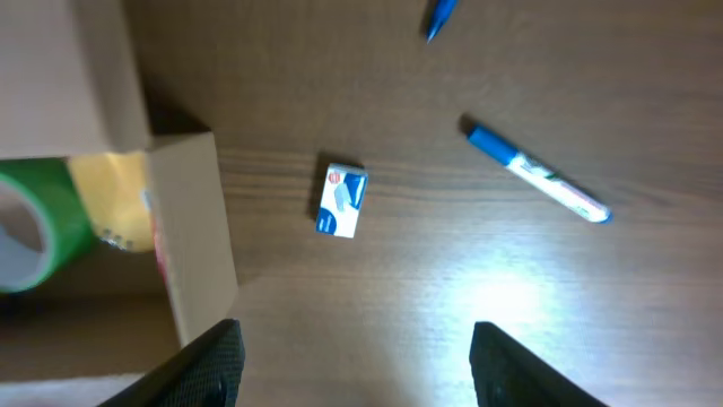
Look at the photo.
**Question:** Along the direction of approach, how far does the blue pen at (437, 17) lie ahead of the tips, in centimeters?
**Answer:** Around 20.7 cm to go.

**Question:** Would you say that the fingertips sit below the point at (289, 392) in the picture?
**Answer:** Nope.

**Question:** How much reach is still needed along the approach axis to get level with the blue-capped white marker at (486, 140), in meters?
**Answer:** Approx. 0.194 m.

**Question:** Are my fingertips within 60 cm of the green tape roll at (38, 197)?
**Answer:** yep

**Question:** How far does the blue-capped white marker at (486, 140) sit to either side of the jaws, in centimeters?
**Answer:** Best guess: 9.3 cm to the right.

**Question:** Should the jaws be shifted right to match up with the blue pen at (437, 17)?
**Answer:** yep

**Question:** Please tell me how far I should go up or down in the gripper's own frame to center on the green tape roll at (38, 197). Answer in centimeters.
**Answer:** You'd move 2.4 cm down.

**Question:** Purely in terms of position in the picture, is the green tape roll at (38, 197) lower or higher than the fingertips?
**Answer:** The green tape roll at (38, 197) is higher in the picture.

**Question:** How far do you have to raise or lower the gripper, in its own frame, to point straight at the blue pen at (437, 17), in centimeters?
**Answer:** You'd move 8.3 cm up.

